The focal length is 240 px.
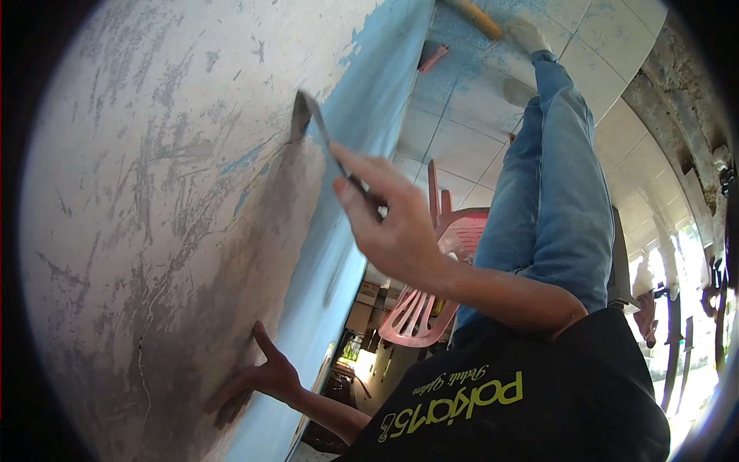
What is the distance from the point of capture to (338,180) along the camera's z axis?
202 mm

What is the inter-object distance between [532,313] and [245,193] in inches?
11.88

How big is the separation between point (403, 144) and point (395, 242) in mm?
1025

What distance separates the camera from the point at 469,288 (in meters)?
0.205

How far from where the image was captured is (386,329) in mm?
765

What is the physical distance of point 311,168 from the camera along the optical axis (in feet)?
0.906

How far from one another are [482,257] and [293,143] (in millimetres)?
411

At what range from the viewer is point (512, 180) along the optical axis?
0.508 metres

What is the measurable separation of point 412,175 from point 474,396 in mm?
1220

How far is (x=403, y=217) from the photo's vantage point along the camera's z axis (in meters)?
0.184

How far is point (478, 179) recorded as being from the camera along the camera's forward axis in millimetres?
1144

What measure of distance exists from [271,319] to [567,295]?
0.412 metres

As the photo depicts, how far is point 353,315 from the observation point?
3.489 meters

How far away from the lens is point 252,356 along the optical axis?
0.277 metres

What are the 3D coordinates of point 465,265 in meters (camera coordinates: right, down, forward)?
(0.080, 0.029, 0.219)

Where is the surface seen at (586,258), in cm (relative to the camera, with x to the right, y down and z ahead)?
(30.6, 3.3, 25.5)

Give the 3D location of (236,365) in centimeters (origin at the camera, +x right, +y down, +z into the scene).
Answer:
(-18.5, 16.4, 22.6)
